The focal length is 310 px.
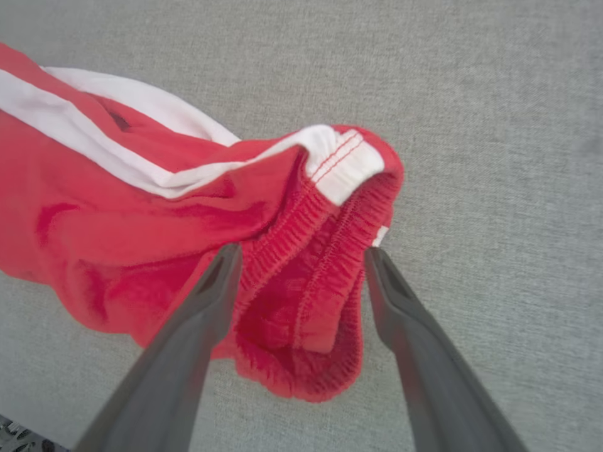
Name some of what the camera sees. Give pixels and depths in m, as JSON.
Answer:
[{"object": "red basketball shorts", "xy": [109, 220], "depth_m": 0.161}]

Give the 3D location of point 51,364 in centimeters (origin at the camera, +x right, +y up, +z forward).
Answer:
(-16.3, -9.0, 19.4)

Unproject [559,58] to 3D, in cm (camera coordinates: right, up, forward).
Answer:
(12.8, 8.4, 15.4)

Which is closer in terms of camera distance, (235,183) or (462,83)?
(235,183)

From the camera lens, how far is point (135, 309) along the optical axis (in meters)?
0.16

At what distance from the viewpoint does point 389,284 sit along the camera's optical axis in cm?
9.0

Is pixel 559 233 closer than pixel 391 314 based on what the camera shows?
No

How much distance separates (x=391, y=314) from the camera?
3.28 inches

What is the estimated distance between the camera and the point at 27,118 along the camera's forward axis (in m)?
0.18

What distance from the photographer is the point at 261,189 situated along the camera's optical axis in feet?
0.40

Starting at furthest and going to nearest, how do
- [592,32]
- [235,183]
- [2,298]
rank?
[2,298], [592,32], [235,183]

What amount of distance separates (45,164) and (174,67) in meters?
0.10

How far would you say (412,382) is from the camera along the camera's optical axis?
7.1 centimetres

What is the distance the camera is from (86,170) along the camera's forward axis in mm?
175

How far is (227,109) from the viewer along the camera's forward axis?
18.2 centimetres

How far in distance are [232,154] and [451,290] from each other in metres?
0.12

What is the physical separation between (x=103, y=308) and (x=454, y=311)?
182 millimetres

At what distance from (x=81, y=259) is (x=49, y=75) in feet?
0.40
